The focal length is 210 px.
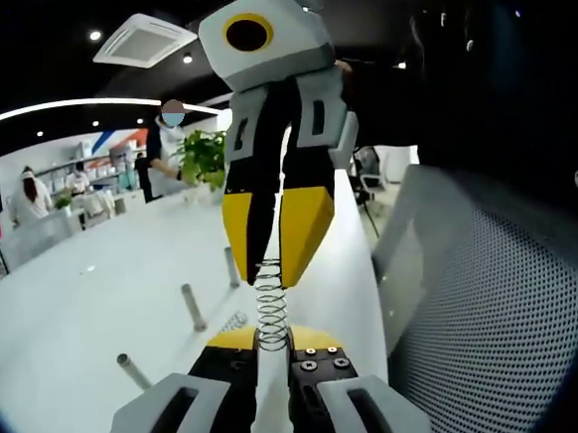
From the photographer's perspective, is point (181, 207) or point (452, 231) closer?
point (452, 231)

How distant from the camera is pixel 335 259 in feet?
1.102

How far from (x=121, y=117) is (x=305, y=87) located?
5.333m

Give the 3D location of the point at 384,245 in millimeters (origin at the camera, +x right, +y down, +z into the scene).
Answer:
(157, 46, 317)

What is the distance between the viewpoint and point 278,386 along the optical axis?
0.428ft

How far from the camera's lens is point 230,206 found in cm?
11.2

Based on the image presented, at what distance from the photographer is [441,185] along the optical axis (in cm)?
20.3

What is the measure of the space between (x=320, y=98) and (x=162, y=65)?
3.776 m

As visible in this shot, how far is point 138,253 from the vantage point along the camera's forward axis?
15.96 inches

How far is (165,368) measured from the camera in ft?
0.445

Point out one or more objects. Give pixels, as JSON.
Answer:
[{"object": "thin steel spring", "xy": [272, 311]}]

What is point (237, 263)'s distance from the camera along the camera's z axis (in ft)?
0.345

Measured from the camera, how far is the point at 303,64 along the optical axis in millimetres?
106

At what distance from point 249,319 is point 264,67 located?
0.782 feet

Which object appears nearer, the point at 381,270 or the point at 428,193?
the point at 428,193

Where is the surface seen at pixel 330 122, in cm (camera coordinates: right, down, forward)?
(2.2, -4.9, 10.1)

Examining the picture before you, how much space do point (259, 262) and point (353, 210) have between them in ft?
1.785

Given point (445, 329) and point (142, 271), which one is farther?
point (142, 271)
